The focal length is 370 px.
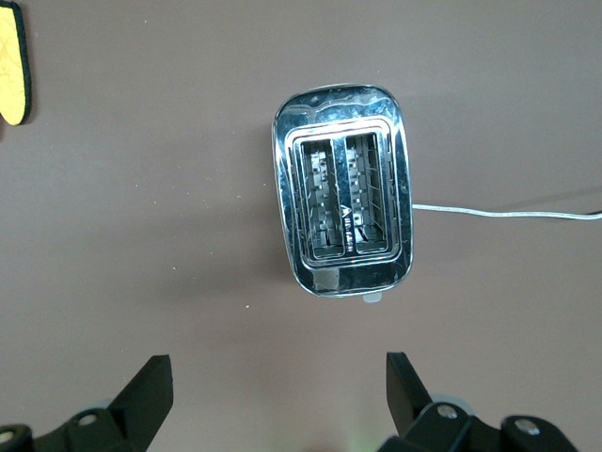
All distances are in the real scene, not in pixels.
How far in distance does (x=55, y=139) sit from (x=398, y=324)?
66.5cm

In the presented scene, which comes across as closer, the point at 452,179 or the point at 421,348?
the point at 452,179

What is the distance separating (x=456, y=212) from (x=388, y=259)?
235mm

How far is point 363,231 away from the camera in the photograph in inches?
20.41

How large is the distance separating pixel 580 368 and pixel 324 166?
1.937ft

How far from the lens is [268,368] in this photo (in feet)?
2.184

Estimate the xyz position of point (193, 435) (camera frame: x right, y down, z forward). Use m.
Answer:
(-0.213, 0.402, 0.698)

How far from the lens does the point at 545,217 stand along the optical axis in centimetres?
59.7

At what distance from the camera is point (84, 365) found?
0.678 meters

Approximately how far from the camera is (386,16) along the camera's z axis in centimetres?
54.9

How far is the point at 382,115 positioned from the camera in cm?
40.4

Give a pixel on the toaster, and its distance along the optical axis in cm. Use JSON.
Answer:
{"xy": [344, 188], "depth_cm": 42.0}

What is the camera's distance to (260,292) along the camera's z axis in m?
0.639

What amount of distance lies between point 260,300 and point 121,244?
10.27 inches

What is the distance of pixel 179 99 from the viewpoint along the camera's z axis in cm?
58.5

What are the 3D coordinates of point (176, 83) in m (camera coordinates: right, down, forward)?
(-0.204, -0.231, 0.580)

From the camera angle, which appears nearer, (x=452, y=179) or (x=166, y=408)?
(x=166, y=408)

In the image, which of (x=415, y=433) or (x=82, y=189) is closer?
(x=415, y=433)
